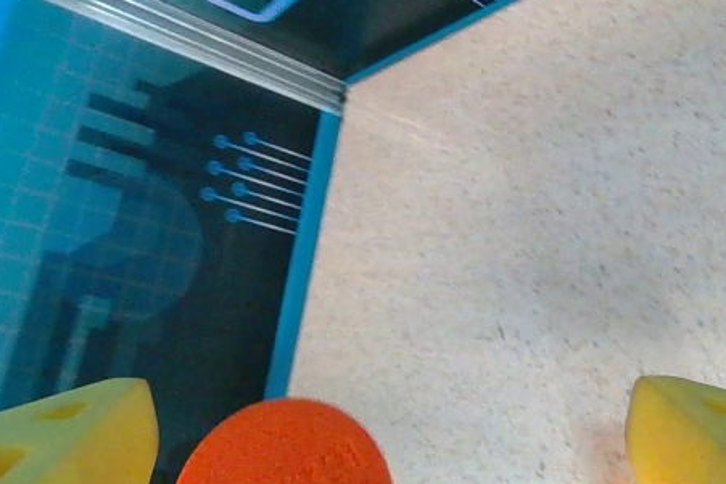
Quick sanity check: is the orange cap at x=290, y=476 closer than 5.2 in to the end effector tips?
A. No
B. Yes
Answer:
B
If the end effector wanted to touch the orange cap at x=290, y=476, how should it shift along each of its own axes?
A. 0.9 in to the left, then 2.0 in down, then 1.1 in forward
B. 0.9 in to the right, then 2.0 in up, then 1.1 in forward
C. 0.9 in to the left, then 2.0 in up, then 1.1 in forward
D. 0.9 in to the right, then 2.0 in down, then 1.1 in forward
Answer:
A
